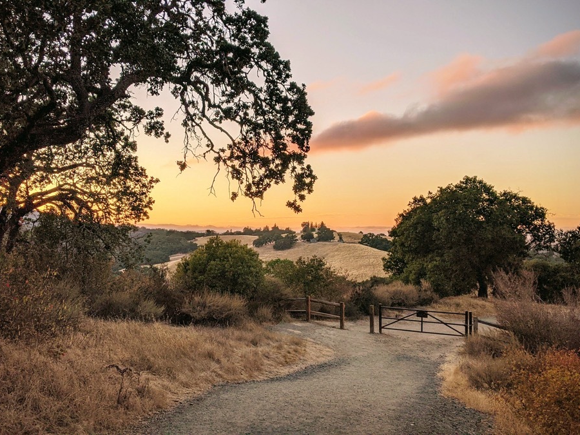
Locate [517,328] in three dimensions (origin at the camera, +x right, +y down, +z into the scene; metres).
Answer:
(6.50, 3.19, 12.26)

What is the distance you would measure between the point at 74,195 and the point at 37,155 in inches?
127

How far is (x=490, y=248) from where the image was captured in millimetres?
31275

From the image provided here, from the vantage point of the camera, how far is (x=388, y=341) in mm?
17437

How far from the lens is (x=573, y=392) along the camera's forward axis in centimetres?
621

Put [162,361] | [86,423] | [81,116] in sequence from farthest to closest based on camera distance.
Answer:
[162,361] > [81,116] > [86,423]

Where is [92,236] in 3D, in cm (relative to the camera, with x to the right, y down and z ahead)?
(-730, 69, 1473)

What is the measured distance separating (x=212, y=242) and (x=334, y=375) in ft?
35.3

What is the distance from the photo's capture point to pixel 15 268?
34.3 feet

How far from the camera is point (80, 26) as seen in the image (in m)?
7.31

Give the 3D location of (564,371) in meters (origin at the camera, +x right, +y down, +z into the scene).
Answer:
(4.33, 2.44, 6.80)

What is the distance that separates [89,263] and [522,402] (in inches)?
541

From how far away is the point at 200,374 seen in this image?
31.9 feet

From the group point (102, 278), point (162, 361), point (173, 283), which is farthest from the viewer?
point (173, 283)

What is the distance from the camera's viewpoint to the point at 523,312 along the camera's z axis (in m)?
12.3

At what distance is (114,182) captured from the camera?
1539cm

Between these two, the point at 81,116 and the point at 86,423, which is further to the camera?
the point at 81,116

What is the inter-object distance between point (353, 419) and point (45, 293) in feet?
24.7

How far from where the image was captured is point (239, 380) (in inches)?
397

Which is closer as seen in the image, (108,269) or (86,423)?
(86,423)

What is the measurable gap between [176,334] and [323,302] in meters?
9.78

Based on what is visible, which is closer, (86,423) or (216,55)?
(86,423)

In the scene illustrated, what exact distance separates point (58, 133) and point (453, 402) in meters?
10.2
